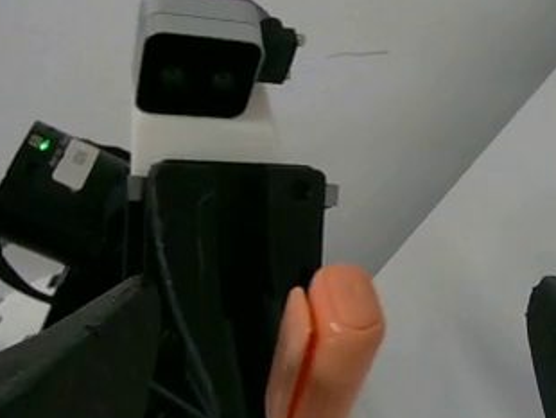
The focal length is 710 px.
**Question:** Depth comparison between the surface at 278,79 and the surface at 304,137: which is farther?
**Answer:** The surface at 304,137

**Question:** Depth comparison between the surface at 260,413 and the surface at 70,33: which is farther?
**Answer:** The surface at 70,33

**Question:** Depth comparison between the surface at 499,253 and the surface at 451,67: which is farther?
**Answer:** The surface at 451,67

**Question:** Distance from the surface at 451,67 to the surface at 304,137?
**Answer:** 201 mm

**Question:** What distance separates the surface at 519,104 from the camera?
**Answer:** 880 mm

